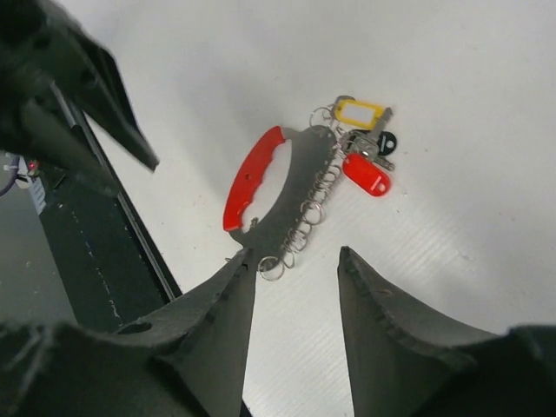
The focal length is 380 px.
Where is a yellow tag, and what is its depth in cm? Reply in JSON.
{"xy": [359, 113], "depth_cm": 34.2}
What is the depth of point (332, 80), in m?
0.36
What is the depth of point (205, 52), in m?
0.45
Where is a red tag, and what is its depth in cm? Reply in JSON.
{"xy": [361, 171], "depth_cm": 32.8}
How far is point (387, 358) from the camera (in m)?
0.07
